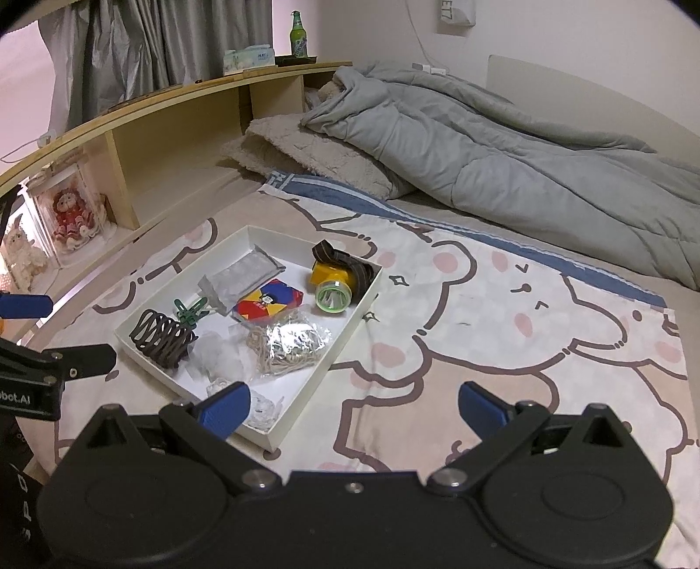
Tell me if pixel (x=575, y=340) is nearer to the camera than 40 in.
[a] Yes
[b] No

[a]

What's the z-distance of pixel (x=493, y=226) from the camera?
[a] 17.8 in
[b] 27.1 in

[b]

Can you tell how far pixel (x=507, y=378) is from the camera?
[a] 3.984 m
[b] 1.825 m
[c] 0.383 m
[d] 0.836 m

[c]

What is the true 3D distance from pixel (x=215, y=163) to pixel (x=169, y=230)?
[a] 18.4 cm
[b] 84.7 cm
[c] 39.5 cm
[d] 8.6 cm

[c]

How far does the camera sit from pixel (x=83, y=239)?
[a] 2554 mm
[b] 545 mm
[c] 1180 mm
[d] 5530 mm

[b]

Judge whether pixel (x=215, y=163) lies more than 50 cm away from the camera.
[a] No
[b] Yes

[b]

